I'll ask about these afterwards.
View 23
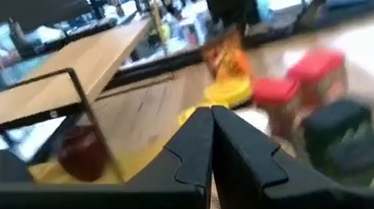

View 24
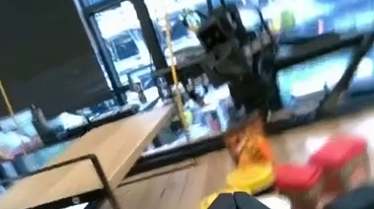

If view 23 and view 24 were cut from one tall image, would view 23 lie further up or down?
down
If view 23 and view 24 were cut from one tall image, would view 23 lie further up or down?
down
